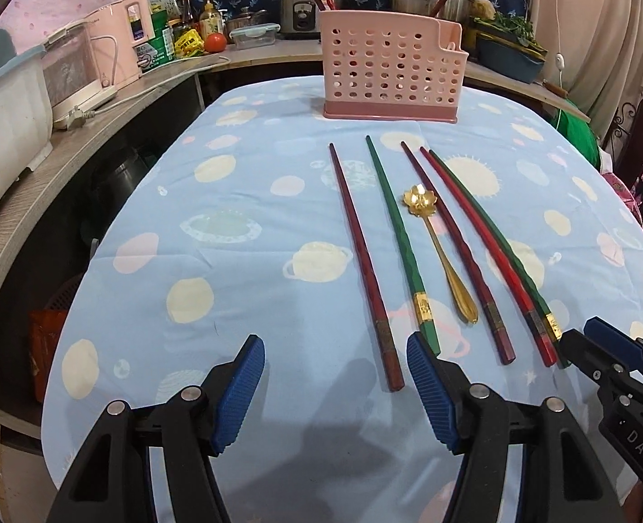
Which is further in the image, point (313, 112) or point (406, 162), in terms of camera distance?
point (313, 112)

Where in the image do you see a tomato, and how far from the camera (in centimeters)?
(215, 41), 63.2 centimeters

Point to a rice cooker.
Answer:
[301, 3]

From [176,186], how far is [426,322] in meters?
0.258

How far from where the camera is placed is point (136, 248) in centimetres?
20.2

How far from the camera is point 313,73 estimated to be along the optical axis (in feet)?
1.782

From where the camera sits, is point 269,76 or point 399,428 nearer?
point 399,428

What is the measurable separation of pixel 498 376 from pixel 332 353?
0.098m

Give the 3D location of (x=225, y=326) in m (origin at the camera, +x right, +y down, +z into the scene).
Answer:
(-0.058, 0.039, 0.157)

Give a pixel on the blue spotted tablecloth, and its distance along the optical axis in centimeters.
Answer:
[242, 259], 18.8 centimeters

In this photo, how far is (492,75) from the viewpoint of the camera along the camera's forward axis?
512 millimetres

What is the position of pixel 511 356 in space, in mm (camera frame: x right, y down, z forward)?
(110, 56, 128)

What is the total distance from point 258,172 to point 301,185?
0.050 meters

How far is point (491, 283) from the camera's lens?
0.165 meters

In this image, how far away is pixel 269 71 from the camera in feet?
1.789

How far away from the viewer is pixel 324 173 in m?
0.246

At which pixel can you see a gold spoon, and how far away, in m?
[442, 251], 0.184 m

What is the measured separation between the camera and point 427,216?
0.206 meters

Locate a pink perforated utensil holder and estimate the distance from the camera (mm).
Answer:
(389,83), 285 mm

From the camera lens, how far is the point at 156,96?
339mm

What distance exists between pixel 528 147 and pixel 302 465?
43.6 cm

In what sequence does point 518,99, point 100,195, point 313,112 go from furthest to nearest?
point 518,99 > point 100,195 > point 313,112

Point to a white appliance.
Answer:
(79, 74)
